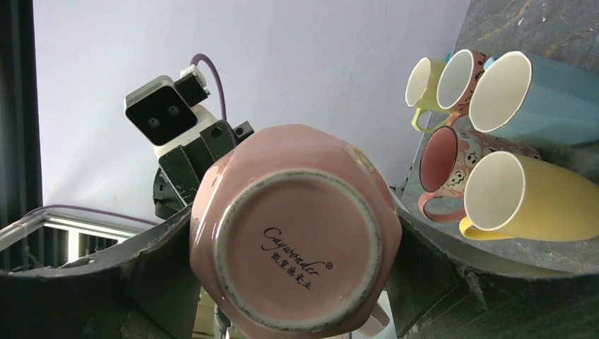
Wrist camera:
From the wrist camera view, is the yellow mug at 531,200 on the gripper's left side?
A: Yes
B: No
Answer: B
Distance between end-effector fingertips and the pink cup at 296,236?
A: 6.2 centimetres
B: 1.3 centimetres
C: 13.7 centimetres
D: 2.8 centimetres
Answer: A
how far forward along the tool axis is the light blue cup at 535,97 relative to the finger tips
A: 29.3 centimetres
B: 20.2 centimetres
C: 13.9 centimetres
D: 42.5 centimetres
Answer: C
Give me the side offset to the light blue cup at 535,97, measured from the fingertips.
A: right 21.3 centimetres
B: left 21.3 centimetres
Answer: A
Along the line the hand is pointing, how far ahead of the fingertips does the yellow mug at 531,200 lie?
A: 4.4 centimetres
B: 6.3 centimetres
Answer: B
